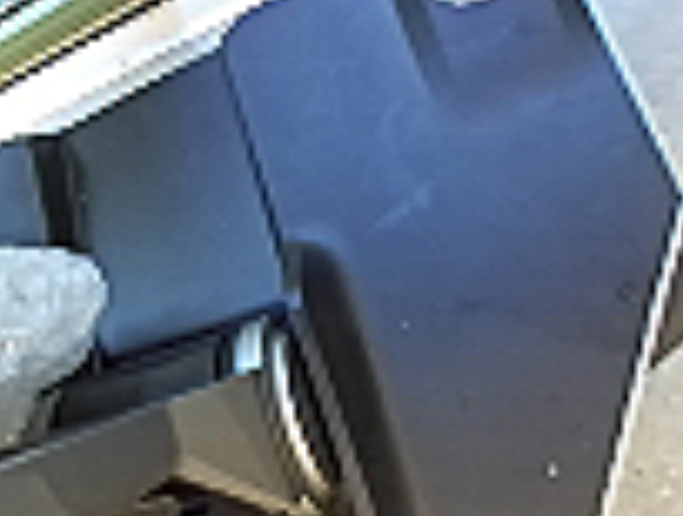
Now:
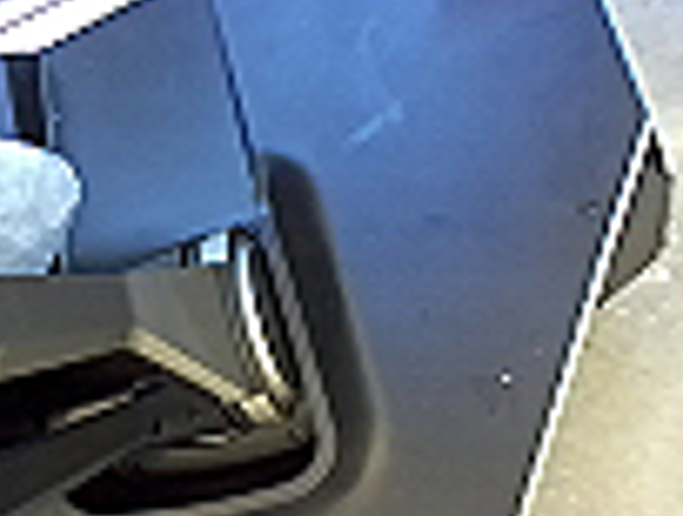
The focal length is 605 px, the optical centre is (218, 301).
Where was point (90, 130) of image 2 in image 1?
[116, 212]
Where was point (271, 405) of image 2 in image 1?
[312, 504]
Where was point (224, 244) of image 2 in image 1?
[258, 346]
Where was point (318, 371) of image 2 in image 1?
[357, 464]
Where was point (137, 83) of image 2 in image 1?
[160, 163]
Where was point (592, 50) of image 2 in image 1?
[620, 132]
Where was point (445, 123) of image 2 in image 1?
[473, 208]
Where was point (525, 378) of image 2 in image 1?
[573, 473]
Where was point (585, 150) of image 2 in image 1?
[620, 234]
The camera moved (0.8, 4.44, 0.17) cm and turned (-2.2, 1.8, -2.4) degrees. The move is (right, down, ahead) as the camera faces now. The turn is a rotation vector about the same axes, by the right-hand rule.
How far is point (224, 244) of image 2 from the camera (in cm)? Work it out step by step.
In image 1: (258, 346)
Lens distortion: small
Without the rotation = (258, 346) rotated by (2.2, -1.8, 2.4) degrees = (237, 324)
Disparity in y = 324 - 244 = 80 px
Pixels from centre = 324 - 301 = 23 px
Depth = (focal length · move down - pixels from centre · move ahead) / disparity = (605 · 4.44 - 23 · 0.17) / 80 = (2686.2 - 3.91) / 80 = 2682.29 / 80 = 33.5 cm
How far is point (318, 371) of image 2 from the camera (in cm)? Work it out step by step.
In image 1: (357, 464)
Lens distortion: small
Without the rotation = (357, 464) rotated by (2.2, -1.8, 2.4) degrees = (330, 444)
Disparity in y = 444 - 371 = 73 px
Pixels from centre = 444 - 301 = 143 px
Depth = (focal length · move down - pixels from centre · move ahead) / disparity = (605 · 4.44 - 143 · 0.17) / 73 = (2686.2 - 24.31) / 73 = 2661.89 / 73 = 36.5 cm
